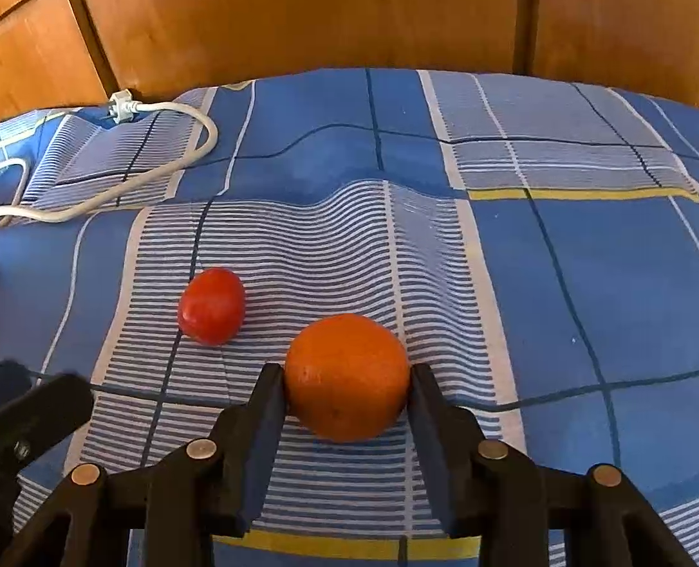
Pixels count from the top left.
Of the two, the orange at (348, 376) and the blue checked bedspread at (644, 302), which one is farther back? Answer in a sentence.

Comparing how far the orange at (348, 376) and the blue checked bedspread at (644, 302) are from the camera, the farther is the blue checked bedspread.

What distance is the red tomato at (213, 305) from the camera at? Answer in cm. No need to be exact. Answer in a sentence.

From the viewpoint of this photo, the red tomato at (213, 305) is 14cm away.

How much is the distance from the red tomato at (213, 305) to the blue checked bedspread at (644, 302)? Answer in cm. No need to be exact. Answer in a sentence.

As the crow flies, the red tomato at (213, 305) to the blue checked bedspread at (644, 302) is 18cm.

Where along the depth axis is the point at (649, 257), counting from the camera? Answer in cm. No need to be exact. Answer in a sentence.

The distance between the camera and the point at (649, 257) comes out to 15cm.

Which one is closer to the lens, the point at (34, 81) or the point at (196, 170), in this image? Answer in a sentence.

Between the point at (34, 81) and the point at (196, 170), the one more in the foreground is the point at (196, 170).

For the log: distance between the point at (213, 135) and the orange at (348, 376)? Answer in cm. No need to be exact. Answer in a sentence.

Between the point at (213, 135) and the orange at (348, 376), the distance is 21cm.

